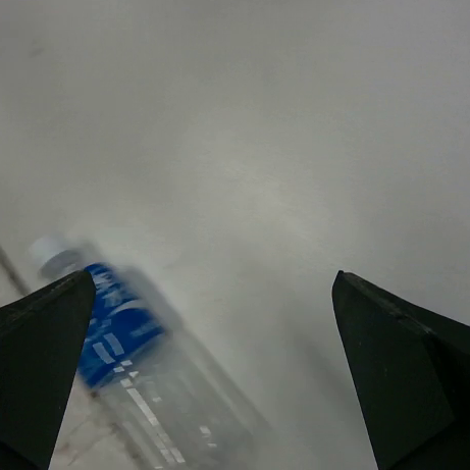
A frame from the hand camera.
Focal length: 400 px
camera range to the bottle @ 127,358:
28.8 cm
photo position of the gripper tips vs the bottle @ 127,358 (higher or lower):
higher
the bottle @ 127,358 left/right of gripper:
left
